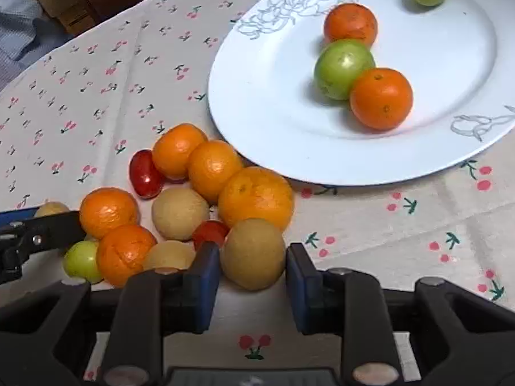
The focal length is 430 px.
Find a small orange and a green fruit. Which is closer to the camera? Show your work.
Small orange: pixel (380, 94), depth ≈ 18.6 cm
Green fruit: pixel (342, 61), depth ≈ 20.7 cm
Comparison: 18.6 < 20.7
Closer to the camera: small orange
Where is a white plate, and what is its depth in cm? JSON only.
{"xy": [472, 56], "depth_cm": 20.5}
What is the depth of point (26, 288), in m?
0.24
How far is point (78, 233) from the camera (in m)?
0.22
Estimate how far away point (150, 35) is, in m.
0.37
